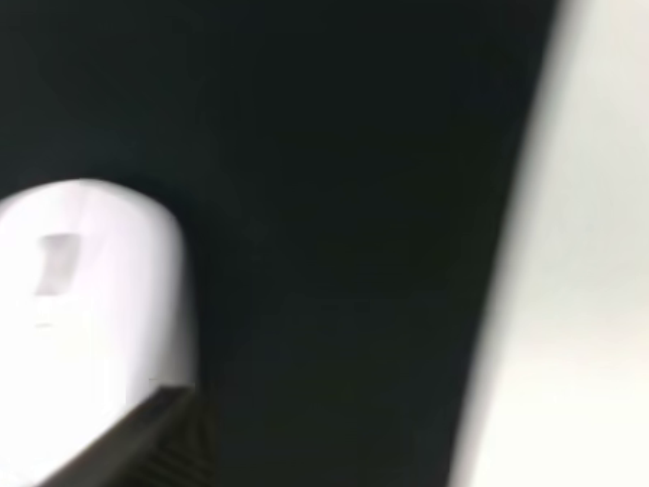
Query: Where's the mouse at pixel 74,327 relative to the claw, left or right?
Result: From what I can see, left.
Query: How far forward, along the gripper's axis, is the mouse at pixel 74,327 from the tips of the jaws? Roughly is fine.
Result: Roughly 14 cm ahead of the tips.
